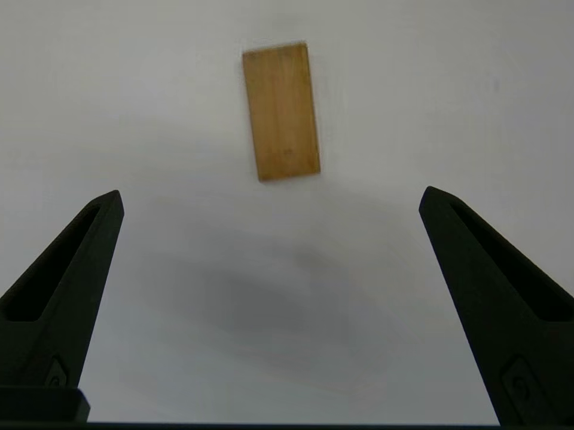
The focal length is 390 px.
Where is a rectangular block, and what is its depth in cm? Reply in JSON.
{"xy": [277, 72], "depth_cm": 20.0}
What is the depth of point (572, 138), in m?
0.222
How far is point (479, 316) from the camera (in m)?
0.093
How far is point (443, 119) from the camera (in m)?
0.221
